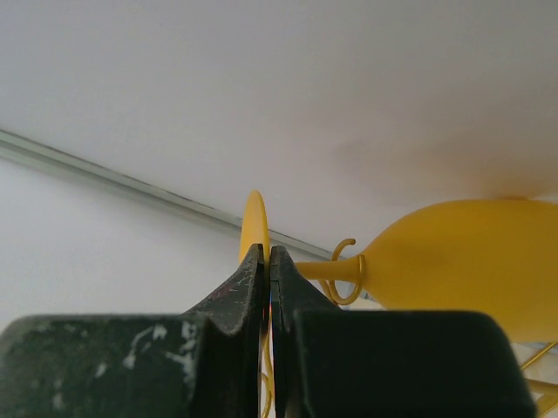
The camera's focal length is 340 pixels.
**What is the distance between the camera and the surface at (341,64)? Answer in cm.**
~17.9 cm

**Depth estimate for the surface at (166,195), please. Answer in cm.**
~53.8 cm

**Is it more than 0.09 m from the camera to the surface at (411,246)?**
Yes

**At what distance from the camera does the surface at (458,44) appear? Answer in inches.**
~5.7 in

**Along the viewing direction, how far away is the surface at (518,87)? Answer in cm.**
~15.6 cm

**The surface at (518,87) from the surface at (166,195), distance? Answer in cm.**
~47.9 cm

